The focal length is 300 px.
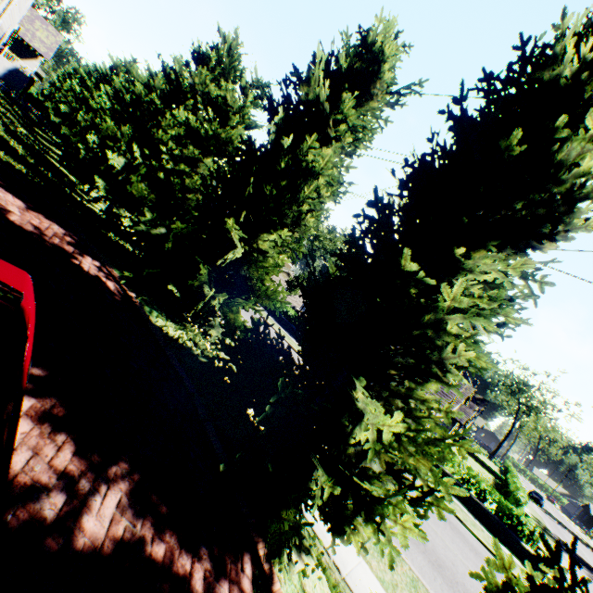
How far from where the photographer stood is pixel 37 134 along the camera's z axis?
2892 centimetres

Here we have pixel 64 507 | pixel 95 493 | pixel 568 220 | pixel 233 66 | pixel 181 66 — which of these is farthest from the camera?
pixel 181 66

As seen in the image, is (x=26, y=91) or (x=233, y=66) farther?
(x=26, y=91)

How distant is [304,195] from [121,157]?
39.3ft

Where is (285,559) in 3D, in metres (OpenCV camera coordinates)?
(-0.15, 3.66, 4.14)

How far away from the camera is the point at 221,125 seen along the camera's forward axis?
1239 cm

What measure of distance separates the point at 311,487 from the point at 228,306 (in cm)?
503

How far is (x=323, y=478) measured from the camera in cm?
393

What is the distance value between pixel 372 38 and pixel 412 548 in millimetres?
14504

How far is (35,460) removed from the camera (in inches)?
117

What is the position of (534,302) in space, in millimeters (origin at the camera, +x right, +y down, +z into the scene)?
(4318, 109, 5387)

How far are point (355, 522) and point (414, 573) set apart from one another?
567cm

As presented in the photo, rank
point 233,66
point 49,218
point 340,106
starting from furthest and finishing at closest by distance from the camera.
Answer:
1. point 233,66
2. point 340,106
3. point 49,218

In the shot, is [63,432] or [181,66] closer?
[63,432]

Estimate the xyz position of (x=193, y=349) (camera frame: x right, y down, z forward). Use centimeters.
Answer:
(-242, 125, 694)

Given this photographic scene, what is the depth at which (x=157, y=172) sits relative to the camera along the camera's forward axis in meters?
11.7

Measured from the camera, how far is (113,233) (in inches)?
462

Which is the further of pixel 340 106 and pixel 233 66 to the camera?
pixel 233 66

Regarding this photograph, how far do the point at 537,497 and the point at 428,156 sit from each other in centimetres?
6879

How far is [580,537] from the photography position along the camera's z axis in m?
51.1

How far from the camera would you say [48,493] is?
285cm

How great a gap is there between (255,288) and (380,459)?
616cm

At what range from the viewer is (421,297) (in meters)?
5.11
